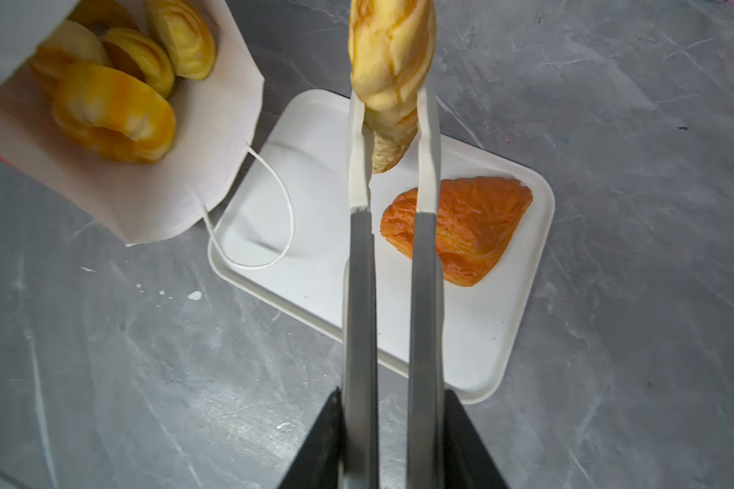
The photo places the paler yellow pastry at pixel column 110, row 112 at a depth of 0.259 metres.
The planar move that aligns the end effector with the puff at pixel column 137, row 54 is 0.234 metres left and 0.099 metres up.
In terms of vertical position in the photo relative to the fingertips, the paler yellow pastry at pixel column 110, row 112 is further up.
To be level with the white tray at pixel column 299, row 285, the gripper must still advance 0.186 metres.
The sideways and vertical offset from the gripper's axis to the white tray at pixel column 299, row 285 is 0.087 metres left and 0.092 metres down.
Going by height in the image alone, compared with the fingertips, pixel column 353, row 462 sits lower.
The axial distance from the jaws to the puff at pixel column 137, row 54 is 0.264 metres.
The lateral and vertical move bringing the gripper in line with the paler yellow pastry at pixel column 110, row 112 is 0.237 metres left and 0.057 metres up.
